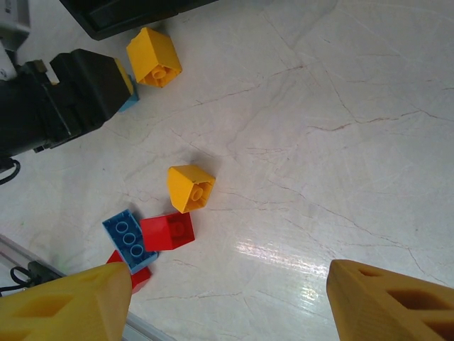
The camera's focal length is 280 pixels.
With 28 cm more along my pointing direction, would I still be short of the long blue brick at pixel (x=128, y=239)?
No
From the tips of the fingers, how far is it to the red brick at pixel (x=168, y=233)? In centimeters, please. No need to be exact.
It's 17 cm.
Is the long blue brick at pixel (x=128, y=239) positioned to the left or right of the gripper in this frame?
From what I can see, left.
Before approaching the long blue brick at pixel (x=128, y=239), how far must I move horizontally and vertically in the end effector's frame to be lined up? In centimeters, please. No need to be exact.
It's 11 cm left and 13 cm down.
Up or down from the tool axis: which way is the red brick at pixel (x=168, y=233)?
You'd move down.
